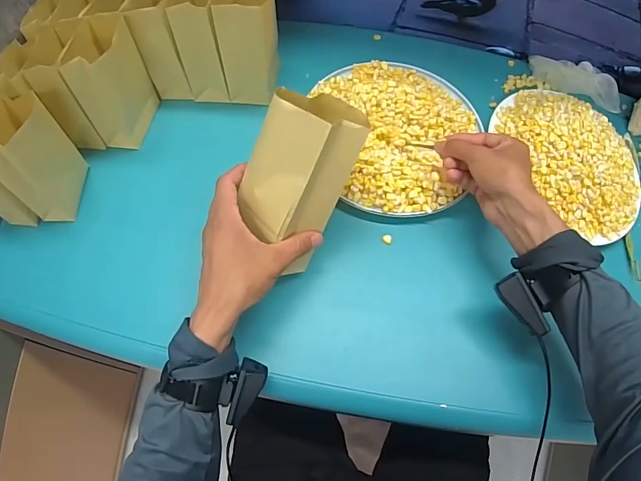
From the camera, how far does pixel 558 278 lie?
38.0cm

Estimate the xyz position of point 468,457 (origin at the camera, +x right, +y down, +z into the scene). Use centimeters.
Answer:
(25.1, 35.3, 64.1)

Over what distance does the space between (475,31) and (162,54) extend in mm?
475

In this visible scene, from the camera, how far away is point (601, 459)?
311 millimetres

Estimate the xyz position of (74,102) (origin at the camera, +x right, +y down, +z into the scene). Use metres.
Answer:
(-0.309, -0.182, 0.484)

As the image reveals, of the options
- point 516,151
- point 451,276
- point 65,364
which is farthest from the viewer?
point 65,364

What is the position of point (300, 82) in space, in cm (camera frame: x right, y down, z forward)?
(-2.8, -23.4, 62.8)

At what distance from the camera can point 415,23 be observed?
637 millimetres

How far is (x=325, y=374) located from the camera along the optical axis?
463mm

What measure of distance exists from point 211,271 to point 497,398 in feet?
1.112

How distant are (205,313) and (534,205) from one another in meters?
0.330

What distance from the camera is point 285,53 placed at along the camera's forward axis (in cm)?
65.9

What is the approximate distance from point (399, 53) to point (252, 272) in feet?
1.470

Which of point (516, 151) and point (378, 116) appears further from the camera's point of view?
point (378, 116)

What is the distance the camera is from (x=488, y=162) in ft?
1.420

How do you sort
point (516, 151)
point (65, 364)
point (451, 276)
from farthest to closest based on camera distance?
point (65, 364) > point (451, 276) > point (516, 151)

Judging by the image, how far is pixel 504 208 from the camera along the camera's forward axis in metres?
0.426

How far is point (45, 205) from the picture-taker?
522mm

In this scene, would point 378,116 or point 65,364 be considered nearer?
point 378,116

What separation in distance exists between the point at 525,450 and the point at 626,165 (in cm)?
92.6

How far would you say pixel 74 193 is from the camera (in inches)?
21.40

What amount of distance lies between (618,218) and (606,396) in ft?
0.887

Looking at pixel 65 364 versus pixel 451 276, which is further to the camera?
pixel 65 364
